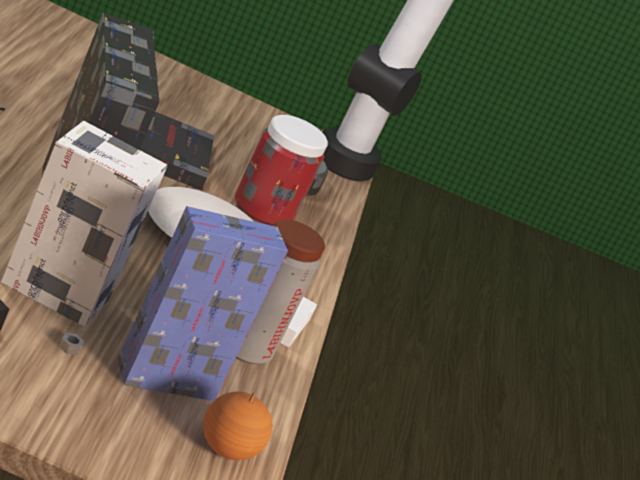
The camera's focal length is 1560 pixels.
Query: which one is more distant the box at (83,222) or the jar at (281,170)
Answer in a sentence.
Result: Looking at the box at (83,222) and the jar at (281,170), the one further back is the jar.
Query: Which is nearer to us in this shot, pixel (214,111) or pixel (226,428)? Answer in a sentence.
Result: Looking at pixel (214,111) and pixel (226,428), the camera sits closer to pixel (226,428).
Query: Need depth of the nut at (71,343) from the camera. Answer in a sentence.
Result: The distance from the camera to the nut at (71,343) is 4.8 ft.
Query: What depth would a depth sensor at the camera report for pixel (376,185)? Answer in a sentence.
Result: As far as I can tell, pixel (376,185) is 14.2 ft from the camera.
Query: Does the camera see pixel (209,428) at a greater distance than pixel (374,221)? (Y/N)
Result: N
Query: Say which is more distant from the camera: pixel (514,403) or pixel (129,176). Answer in a sentence.
Result: Comparing pixel (514,403) with pixel (129,176), the object at greater depth is pixel (514,403).
